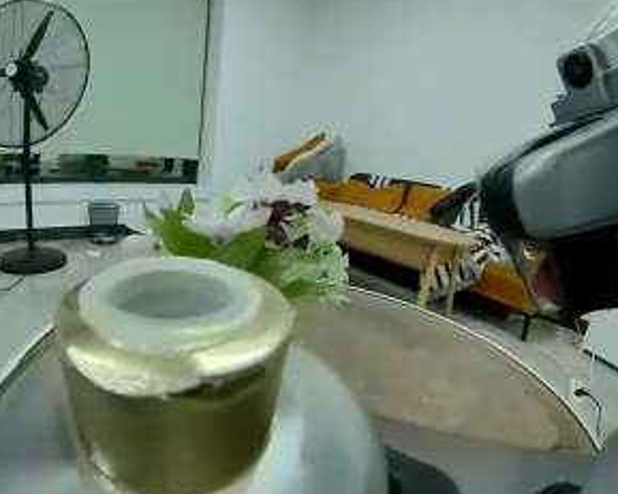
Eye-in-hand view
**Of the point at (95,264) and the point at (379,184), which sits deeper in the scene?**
My answer is the point at (379,184).

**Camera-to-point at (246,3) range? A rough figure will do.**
Estimated at 2.5 m.

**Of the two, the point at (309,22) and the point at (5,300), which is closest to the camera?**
The point at (5,300) is the nearer one.

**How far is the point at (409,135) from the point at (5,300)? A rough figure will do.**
It comes to 3.0 m.

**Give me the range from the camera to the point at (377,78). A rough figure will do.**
Around 2.8 m.

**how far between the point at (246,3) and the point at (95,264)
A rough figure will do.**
2.6 m or so.

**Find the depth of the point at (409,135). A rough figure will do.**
About 2.7 m.

